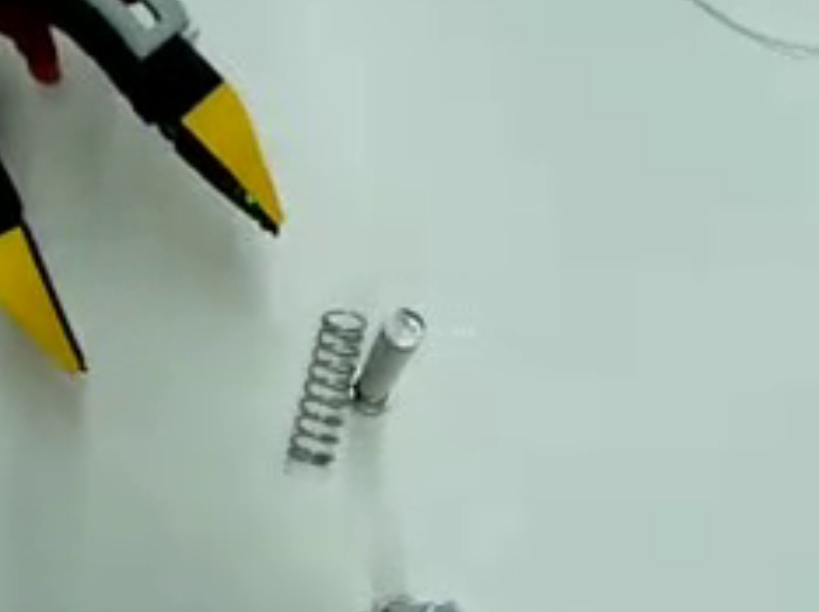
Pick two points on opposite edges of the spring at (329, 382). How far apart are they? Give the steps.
Actual size ≈ 5.5 cm
Edge pixels: (308, 463), (348, 310)
Apparent size = √((348 - 308)² + (463 - 310)²) = 158 px
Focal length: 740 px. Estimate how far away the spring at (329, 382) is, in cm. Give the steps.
Depth = focal length × actual size / apparent size = 740 × 5.5 / 158 = 25.8 cm
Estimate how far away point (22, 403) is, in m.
0.228
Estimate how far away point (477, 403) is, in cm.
25.4
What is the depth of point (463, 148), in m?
0.299
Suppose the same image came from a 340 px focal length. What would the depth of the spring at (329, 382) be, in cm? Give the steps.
Depth = focal length × actual size / apparent size = 340 × 5.5 / 158 = 11.8 cm
